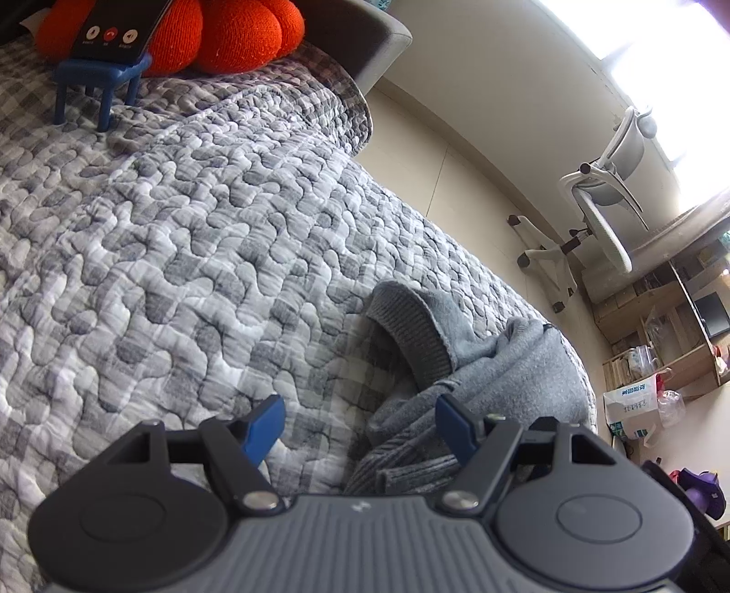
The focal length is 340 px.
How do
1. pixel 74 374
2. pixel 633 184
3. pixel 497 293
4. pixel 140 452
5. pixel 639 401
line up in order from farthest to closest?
pixel 633 184, pixel 639 401, pixel 497 293, pixel 74 374, pixel 140 452

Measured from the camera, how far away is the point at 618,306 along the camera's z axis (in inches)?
68.54

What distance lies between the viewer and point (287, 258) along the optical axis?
0.21 metres

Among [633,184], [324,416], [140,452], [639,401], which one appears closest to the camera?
[140,452]

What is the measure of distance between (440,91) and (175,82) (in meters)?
1.81

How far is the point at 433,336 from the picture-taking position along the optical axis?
197 millimetres

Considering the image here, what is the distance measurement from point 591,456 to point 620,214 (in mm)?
2286

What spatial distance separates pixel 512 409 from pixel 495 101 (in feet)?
6.47

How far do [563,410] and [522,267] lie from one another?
145.5 centimetres

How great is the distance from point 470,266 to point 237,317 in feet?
0.86

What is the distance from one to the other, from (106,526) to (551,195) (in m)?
2.30

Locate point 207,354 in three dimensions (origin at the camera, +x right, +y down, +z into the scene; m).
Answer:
(-0.075, 0.016, 0.155)

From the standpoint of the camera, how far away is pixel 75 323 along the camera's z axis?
0.403 ft

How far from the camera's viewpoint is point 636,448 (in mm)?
1297

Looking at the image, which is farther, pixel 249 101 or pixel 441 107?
pixel 441 107

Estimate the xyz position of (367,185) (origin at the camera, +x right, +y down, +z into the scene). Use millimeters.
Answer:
(7, -132, 314)

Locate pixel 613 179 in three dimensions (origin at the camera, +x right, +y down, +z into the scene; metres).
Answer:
(1.076, -0.600, 1.054)

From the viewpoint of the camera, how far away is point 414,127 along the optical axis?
1.60m

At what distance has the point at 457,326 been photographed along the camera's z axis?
21.0 centimetres

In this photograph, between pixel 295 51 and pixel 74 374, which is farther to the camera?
pixel 295 51

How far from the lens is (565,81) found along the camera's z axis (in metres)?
1.26

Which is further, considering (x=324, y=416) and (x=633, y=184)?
(x=633, y=184)

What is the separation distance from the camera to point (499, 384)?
16.8 centimetres
